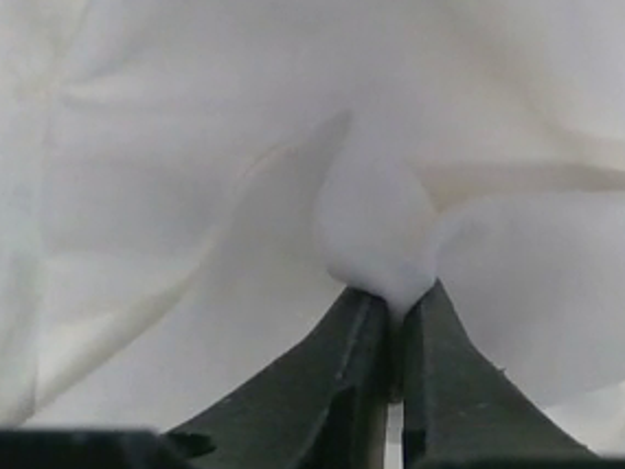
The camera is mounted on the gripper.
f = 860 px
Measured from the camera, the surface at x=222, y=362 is 203 millimeters away.
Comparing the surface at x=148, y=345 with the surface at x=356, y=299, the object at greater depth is the surface at x=148, y=345.
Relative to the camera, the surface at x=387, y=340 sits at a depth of 110 millimeters.
